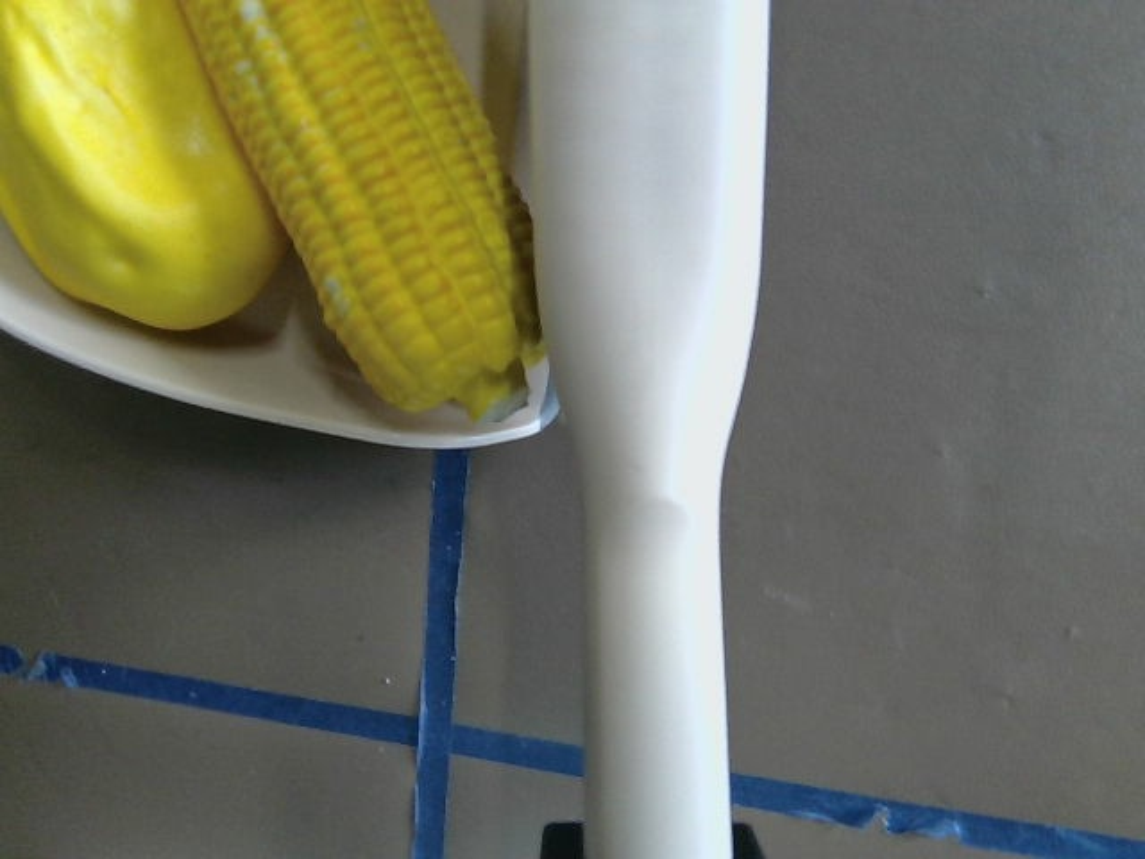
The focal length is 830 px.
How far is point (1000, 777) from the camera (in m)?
0.22
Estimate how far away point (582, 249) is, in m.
0.13
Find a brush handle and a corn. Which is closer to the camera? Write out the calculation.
Brush handle: at (646, 88), depth ~ 12.4 cm
Corn: at (351, 106), depth ~ 16.2 cm
Comparison: 12.4 < 16.2
Answer: brush handle
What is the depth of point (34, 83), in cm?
16.3
